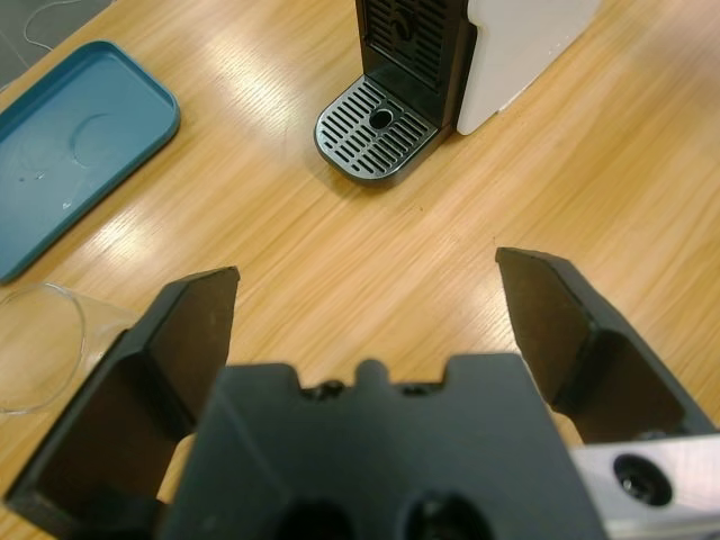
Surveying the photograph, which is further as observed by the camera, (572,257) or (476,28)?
(572,257)

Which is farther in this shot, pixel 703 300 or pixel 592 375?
pixel 703 300

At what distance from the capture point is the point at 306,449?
1.84 inches

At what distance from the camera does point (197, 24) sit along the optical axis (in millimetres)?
341

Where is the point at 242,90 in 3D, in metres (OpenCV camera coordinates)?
(-0.118, -0.190, 0.314)

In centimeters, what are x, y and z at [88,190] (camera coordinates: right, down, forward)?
(-25.0, -9.0, 29.5)

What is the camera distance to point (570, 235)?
0.836ft

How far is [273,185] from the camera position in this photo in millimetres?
286

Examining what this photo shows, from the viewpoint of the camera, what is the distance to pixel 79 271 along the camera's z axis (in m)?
0.279

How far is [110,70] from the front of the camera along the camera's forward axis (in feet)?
1.083

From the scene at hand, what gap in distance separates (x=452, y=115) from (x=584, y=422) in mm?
240

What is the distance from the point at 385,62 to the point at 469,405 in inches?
10.54

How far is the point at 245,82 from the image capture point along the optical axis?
316 millimetres

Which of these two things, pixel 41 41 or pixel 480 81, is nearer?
pixel 480 81

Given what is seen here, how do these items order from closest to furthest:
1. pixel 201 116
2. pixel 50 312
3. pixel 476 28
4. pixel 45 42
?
1. pixel 476 28
2. pixel 50 312
3. pixel 201 116
4. pixel 45 42

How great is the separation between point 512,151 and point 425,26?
12.4 cm

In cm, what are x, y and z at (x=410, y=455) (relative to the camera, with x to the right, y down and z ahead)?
(0.6, 2.2, 4.5)

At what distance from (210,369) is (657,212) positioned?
32.2cm

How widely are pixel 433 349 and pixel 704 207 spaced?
0.784ft

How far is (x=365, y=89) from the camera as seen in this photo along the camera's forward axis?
0.271 metres

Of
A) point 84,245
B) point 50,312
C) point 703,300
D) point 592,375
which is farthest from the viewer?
point 84,245

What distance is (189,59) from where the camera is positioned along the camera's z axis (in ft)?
1.080

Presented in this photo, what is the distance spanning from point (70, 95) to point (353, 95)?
29.7cm
